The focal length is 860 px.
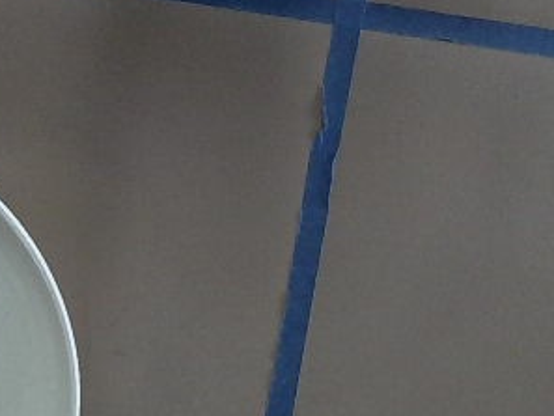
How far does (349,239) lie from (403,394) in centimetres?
6.3

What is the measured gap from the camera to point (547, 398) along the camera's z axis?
0.346 meters

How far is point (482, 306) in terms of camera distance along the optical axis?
339 mm

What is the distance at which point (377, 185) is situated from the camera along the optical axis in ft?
1.078

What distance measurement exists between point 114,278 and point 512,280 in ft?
0.487

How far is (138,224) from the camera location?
12.73 inches

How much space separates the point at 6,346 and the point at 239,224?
0.324ft

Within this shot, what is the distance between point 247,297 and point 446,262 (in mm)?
75

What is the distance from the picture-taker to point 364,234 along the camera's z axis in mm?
331

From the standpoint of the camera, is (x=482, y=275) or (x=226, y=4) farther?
(x=482, y=275)

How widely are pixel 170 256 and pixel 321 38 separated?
0.099 metres

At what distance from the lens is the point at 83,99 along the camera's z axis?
31.5 cm

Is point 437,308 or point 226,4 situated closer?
point 226,4

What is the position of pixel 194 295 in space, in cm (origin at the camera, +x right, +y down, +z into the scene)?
(-3.1, 3.3, 32.9)

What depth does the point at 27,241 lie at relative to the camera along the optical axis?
11.70 inches

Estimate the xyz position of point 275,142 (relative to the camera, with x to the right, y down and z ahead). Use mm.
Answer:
(-1, -24, 323)

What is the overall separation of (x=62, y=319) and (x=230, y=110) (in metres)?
0.098

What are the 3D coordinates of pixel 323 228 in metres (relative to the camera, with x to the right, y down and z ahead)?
(0.017, 0.008, 0.329)

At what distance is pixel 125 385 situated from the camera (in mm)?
332

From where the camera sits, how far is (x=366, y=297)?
334mm
